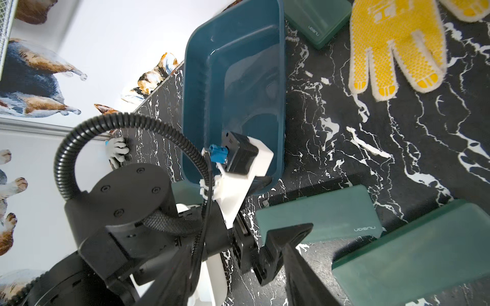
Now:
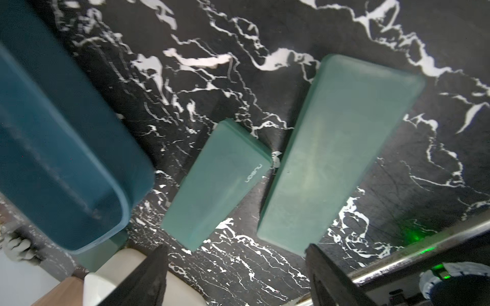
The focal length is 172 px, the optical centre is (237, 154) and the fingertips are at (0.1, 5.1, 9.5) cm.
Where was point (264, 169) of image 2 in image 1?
[374, 231]
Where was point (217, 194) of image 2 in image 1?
[321, 223]
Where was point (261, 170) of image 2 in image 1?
[373, 231]
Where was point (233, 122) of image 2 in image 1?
[366, 190]
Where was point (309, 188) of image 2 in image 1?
[395, 268]
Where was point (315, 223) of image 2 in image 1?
[387, 296]
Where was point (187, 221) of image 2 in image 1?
[280, 224]
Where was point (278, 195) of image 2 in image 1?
[370, 256]
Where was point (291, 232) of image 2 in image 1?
[363, 288]
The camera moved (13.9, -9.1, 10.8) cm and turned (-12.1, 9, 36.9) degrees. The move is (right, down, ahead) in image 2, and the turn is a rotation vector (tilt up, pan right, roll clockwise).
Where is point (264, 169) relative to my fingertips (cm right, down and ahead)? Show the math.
In image 1: (374, 231)
Lens distortion: small
Without the rotation = (374, 231) rotated by (12.1, -9, -36.9) degrees = (339, 111)
Shift in x = 339 − 264 = 75 px
Pixels from centre = 339 − 237 = 102 px
Depth = (focal length × move right − pixels from centre × move ahead) ÷ shift = (172 × 13.9 − 102 × 10.8) ÷ 75 = (2390.8 − 1101.6) ÷ 75 = 1289.2 ÷ 75 = 17.2 cm
Right of the camera = (x − centre x) × depth ÷ focal length = (264 − 237) × 17.2 ÷ 172 = 2.7 cm
Down from the camera = (y − centre y) × depth ÷ focal length = (169 − 154) × 17.2 ÷ 172 = 1.5 cm
From the fingertips = (right, down, depth) − fingertips = (2.7, 1.5, 17.2) − (0.1, 5.1, 9.5) = (2.6, -3.6, 7.7) cm
Between the fingers? no
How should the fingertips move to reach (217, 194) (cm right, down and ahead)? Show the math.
In image 1: (321, 223)
Lens distortion: small
Without the rotation = (321, 223) rotated by (12.1, -9, -36.9) degrees = (300, 134)
Shift in x = 300 − 217 = 83 px
Pixels from centre = 300 − 237 = 63 px
Depth = (focal length × move right − pixels from centre × move ahead) ÷ shift = (172 × 13.9 − 63 × 10.8) ÷ 83 = (2390.8 − 680.4) ÷ 83 = 1710.4 ÷ 83 = 20.6 cm
Right of the camera ≈ -2.5 cm
Down from the camera ≈ 4.5 cm
From the fingertips = (right, down, depth) − fingertips = (-2.5, 4.5, 20.6) − (0.1, 5.1, 9.5) = (-2.6, -0.6, 11.1) cm
Between the fingers? no
